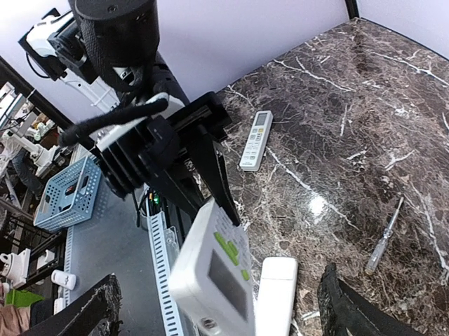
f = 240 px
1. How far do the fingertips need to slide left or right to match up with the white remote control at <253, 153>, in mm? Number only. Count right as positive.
68
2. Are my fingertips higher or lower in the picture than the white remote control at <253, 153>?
lower
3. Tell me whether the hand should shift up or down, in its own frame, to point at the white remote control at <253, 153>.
down
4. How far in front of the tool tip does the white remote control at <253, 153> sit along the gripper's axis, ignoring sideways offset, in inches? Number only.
14.7
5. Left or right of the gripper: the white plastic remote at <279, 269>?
right
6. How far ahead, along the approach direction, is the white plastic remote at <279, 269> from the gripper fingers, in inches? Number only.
6.6
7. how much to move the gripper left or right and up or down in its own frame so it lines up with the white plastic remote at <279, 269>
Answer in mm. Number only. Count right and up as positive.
(90, -188)
